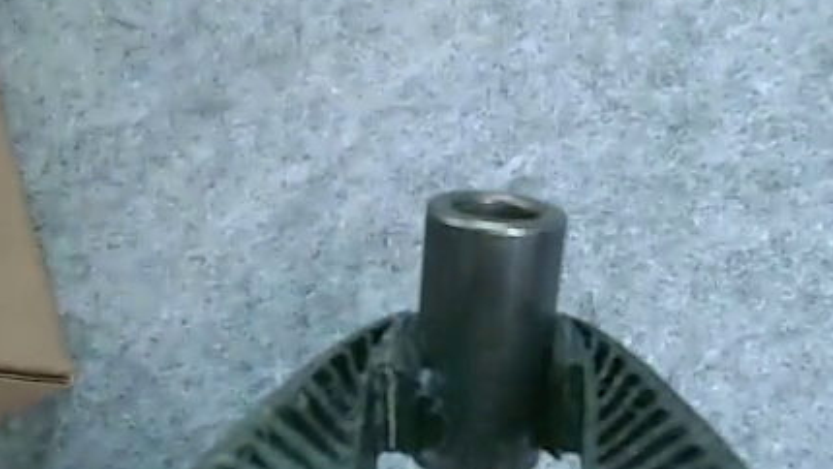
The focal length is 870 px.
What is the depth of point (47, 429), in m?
0.21
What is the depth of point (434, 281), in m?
0.12
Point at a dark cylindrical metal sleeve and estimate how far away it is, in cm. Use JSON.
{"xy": [493, 258], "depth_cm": 11.3}
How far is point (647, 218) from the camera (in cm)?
20.1
